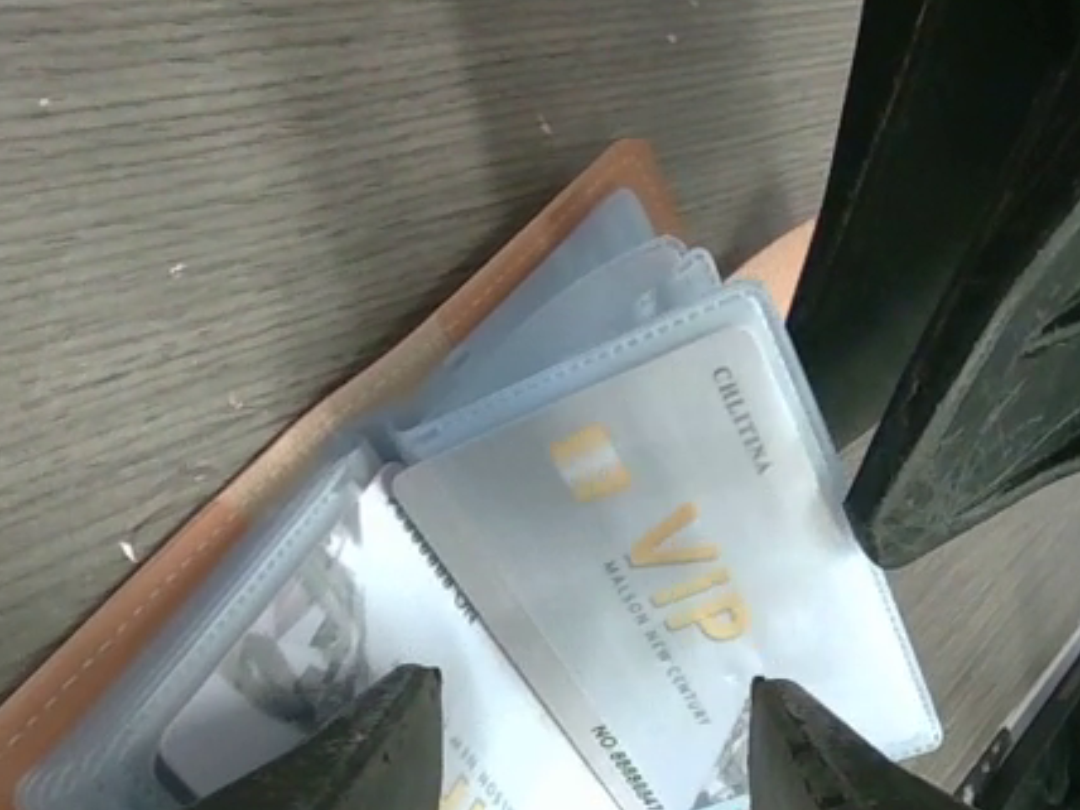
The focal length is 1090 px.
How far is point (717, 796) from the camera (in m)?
0.190
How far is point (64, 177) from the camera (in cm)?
13.0
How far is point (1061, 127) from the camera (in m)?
0.129
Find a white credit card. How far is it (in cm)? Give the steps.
Position in the image: (629, 523)
Edges: (517, 662), (840, 514)
Span in pixels = sqrt((840 - 517)^2 + (662 - 514)^2) = 355 px
True span: about 5.4 cm
Depth = focal length * true span / span in pixels = 1090 * 5.4 / 355 = 16.6 cm
